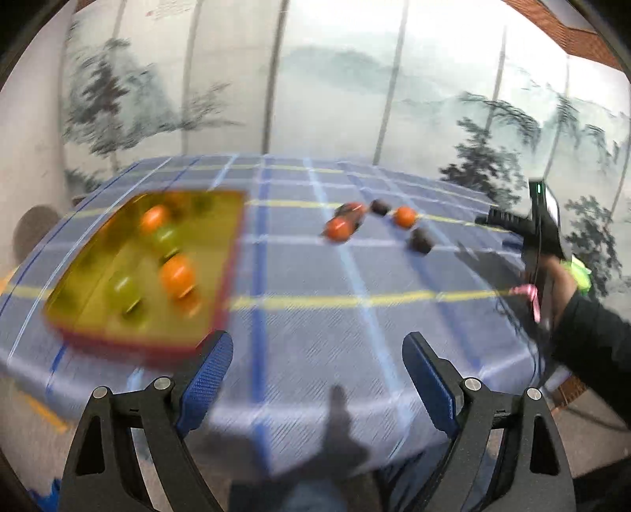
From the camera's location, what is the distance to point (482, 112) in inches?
29.91

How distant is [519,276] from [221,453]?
0.524m

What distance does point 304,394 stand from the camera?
164 mm

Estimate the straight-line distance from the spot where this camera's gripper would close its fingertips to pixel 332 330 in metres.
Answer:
0.090

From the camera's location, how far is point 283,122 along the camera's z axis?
0.881 meters

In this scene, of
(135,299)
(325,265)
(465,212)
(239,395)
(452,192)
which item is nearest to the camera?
(239,395)

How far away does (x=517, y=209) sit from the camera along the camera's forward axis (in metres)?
1.002

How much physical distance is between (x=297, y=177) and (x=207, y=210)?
0.264 m

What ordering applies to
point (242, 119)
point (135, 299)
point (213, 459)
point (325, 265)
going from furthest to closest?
point (242, 119) > point (325, 265) > point (135, 299) > point (213, 459)

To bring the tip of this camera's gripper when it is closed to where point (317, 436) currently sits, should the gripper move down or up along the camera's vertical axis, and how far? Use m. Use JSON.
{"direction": "down", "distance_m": 0.084}

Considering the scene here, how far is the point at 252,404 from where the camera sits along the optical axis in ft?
0.493

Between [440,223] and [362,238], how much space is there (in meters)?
0.220

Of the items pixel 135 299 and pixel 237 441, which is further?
pixel 135 299

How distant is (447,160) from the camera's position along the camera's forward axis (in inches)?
37.87

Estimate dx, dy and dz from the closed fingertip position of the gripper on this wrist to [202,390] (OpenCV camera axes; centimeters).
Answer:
(-4.1, 1.0, -5.8)

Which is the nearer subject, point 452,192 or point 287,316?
point 287,316

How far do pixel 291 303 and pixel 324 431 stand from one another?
126 millimetres

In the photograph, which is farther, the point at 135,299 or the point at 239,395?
the point at 135,299

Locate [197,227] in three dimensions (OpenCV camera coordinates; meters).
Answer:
(-0.168, -0.056, 0.313)

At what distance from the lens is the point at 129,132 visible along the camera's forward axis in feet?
2.923

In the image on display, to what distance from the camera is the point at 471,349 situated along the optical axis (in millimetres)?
211

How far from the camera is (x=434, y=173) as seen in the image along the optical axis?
1.017 meters

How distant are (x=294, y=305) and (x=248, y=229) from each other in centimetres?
15.0

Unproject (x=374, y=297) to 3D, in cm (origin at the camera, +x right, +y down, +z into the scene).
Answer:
(6.4, 3.4, 25.7)

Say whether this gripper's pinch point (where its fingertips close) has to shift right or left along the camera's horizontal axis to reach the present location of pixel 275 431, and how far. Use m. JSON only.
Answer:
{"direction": "left", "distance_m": 0.028}

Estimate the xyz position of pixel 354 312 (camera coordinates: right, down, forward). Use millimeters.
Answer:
(39, 46, 238)

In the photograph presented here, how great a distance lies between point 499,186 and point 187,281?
4.574 feet
